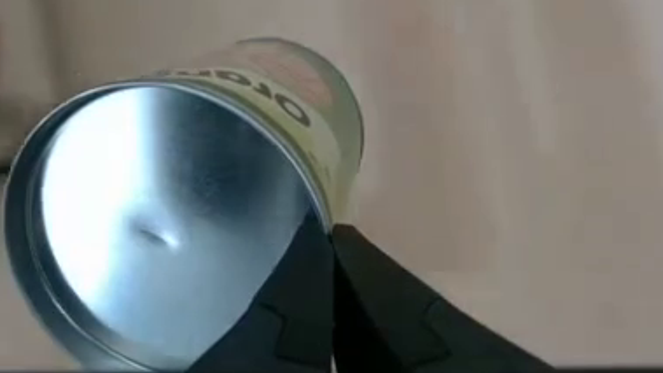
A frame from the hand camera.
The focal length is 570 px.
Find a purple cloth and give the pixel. I don't see the purple cloth anywhere in the frame.
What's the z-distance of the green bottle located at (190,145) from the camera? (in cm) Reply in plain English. There isn't a green bottle in this view.
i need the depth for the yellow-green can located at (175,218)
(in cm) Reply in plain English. In this image, the depth of the yellow-green can located at (175,218) is roughly 11.5 centimeters.
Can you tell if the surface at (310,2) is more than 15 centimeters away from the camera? yes
